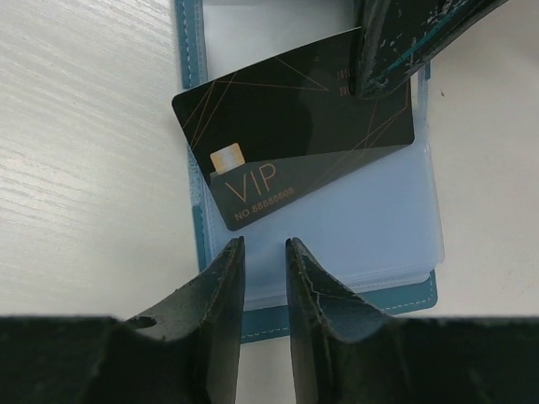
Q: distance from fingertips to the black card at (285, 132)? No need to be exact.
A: About 0.04 meters.
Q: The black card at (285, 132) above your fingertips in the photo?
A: Yes.
